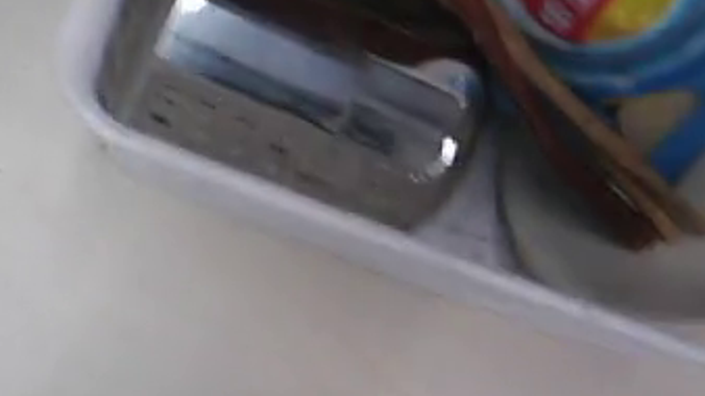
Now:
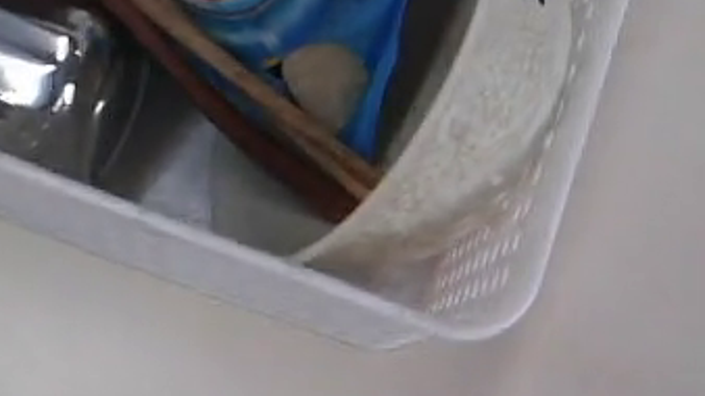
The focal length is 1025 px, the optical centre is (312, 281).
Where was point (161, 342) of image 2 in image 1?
[452, 365]
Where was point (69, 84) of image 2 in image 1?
[448, 145]
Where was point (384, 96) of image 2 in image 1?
out of view
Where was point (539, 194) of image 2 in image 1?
out of view
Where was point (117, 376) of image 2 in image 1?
out of view
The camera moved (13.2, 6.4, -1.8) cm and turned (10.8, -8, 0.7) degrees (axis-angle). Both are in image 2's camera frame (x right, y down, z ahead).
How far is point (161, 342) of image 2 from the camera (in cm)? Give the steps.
In image 1: (452, 365)
Lens distortion: small
With the camera's turn undone = (452, 365) rotated by (-10.8, 8, -0.7) degrees = (612, 568)
Shift in x = 612 - 161 = 451 px
Pixels from centre = 612 - 312 = 300 px
Depth = (focal length * move right - pixels from centre * move ahead) / shift = (1025 * 13.2 - 300 * (-1.8)) / 451 = (13530 - (-540)) / 451 = 14070 / 451 = 31.2 cm
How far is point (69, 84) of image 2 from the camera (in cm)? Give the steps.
In image 1: (448, 145)
Lens distortion: small
With the camera's turn undone = (448, 145) rotated by (-10.8, 8, -0.7) degrees = (596, 336)
Shift in x = 596 - 69 = 527 px
Pixels from centre = 596 - 312 = 284 px
Depth = (focal length * move right - pixels from centre * move ahead) / shift = (1025 * 13.2 - 284 * (-1.8)) / 527 = (13530 - (-511.2)) / 527 = 14041.2 / 527 = 26.6 cm
